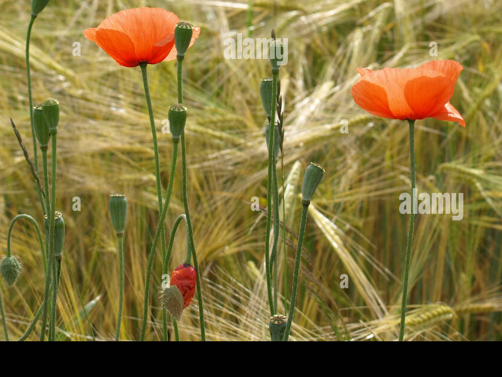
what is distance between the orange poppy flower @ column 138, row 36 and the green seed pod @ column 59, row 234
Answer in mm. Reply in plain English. The distance separating the orange poppy flower @ column 138, row 36 and the green seed pod @ column 59, row 234 is roughly 107 mm.
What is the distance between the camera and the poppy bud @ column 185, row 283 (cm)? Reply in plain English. The poppy bud @ column 185, row 283 has a depth from the camera of 50.8 cm.
